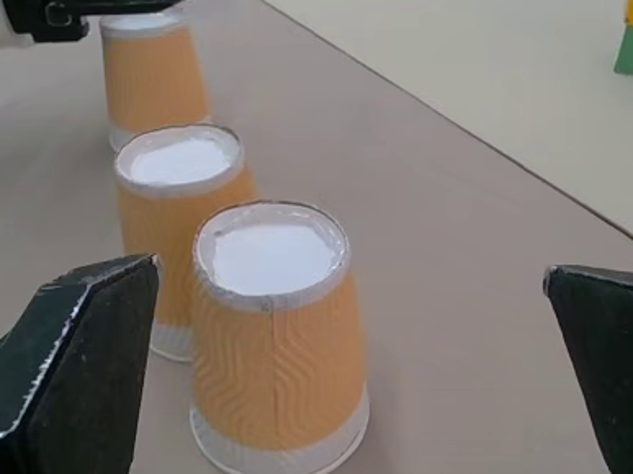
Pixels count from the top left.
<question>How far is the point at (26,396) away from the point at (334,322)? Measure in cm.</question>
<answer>Somewhere around 15.7 cm.</answer>
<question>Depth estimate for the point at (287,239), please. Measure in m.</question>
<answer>Close to 0.218 m.</answer>
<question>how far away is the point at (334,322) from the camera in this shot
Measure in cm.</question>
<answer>21.3 cm.</answer>
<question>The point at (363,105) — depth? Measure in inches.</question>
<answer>19.3 in from the camera.</answer>
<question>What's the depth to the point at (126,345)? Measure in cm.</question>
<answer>Roughly 8.5 cm.</answer>
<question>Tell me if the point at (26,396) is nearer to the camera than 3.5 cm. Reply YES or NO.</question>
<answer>NO</answer>
